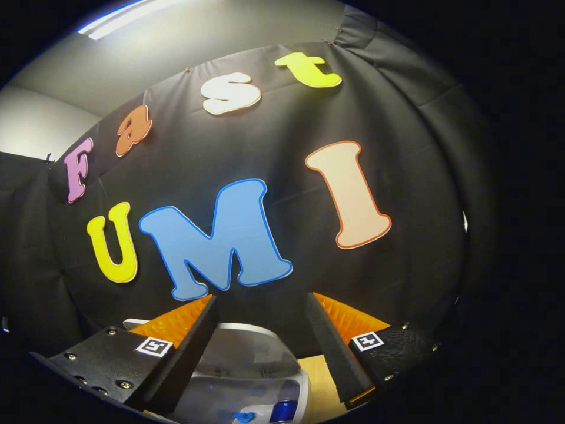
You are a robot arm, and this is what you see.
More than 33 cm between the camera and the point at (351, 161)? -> Yes.
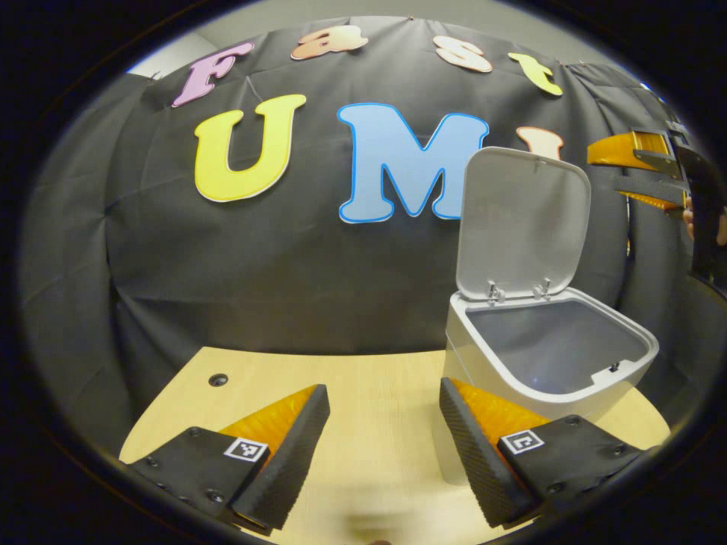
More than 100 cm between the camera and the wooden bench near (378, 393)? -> No.
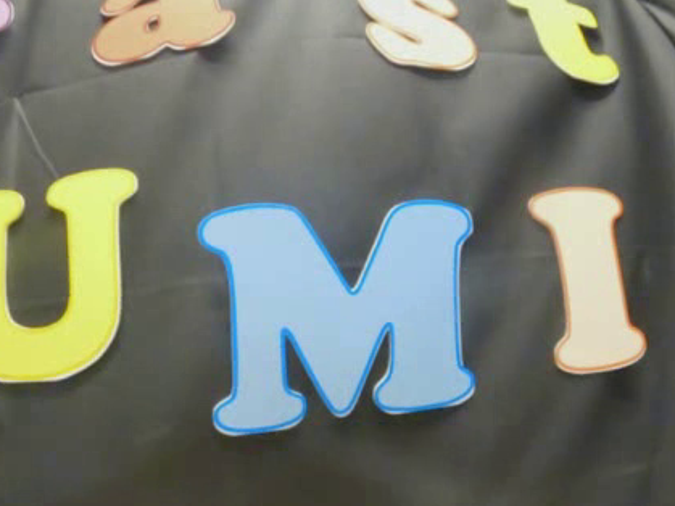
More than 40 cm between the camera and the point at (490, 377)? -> Yes.
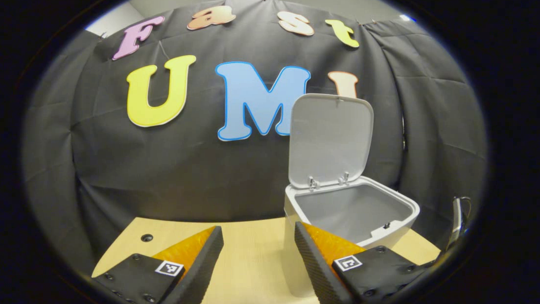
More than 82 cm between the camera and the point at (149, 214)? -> No.
